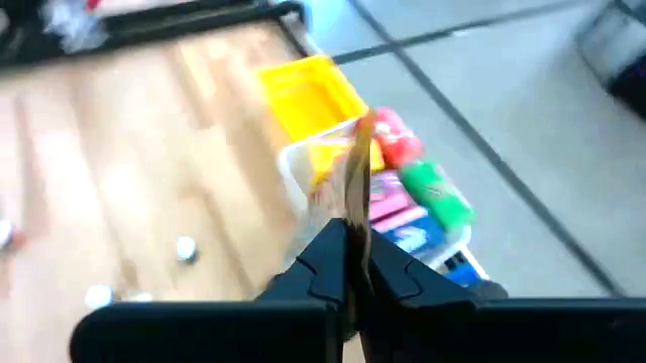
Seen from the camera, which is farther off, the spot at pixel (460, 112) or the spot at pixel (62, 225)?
the spot at pixel (460, 112)
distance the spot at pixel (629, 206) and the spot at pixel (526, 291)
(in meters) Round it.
0.8 m
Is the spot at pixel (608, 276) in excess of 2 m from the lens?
no
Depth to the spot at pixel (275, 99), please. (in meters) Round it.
0.5 m
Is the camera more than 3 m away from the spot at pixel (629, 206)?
no
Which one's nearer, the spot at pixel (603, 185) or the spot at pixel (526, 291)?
the spot at pixel (526, 291)
